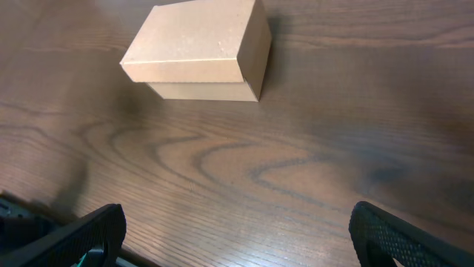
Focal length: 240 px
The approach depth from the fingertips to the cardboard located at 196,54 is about 26 cm.
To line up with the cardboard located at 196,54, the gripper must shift left.
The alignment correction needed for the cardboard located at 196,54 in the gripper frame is 5 cm to the left and 3 cm up.
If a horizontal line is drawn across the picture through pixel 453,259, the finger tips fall above it.
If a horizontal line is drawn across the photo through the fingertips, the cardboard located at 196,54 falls above it.
